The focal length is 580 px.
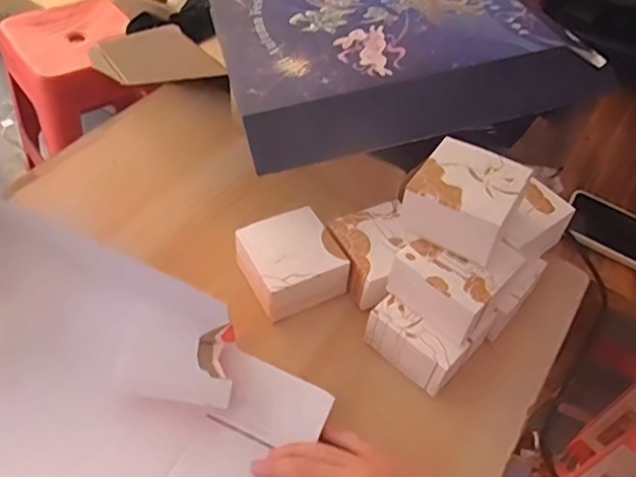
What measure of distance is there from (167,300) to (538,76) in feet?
1.478

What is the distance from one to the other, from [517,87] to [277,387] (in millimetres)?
402

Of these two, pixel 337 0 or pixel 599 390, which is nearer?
pixel 337 0

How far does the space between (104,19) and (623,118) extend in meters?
1.159

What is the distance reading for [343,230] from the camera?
596 millimetres

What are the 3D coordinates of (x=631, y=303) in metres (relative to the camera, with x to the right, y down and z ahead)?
(0.344, 0.072, 0.637)

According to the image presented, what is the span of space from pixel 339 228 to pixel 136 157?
286 millimetres

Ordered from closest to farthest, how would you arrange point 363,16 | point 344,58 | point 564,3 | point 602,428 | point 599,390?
point 344,58, point 363,16, point 564,3, point 602,428, point 599,390

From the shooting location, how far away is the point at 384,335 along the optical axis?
0.530 metres

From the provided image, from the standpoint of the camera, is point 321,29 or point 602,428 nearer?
point 321,29

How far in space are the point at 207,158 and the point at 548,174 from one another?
434 mm

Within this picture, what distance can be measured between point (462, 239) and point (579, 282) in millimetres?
213

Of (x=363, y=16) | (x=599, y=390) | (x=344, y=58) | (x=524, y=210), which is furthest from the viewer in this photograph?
(x=599, y=390)

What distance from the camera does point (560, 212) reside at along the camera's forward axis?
55.4 centimetres

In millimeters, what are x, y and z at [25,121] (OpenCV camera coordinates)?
(-733, -295, 1460)

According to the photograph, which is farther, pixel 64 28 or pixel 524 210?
pixel 64 28

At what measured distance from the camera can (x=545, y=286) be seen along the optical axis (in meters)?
0.604

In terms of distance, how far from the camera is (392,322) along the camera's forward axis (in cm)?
52.8

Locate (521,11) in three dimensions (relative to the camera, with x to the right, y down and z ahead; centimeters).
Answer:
(23.9, -26.7, 68.4)

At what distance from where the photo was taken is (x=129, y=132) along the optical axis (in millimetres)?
740

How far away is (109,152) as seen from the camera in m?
0.711

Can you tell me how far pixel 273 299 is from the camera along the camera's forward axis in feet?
1.914

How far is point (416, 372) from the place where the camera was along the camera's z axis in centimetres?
53.0
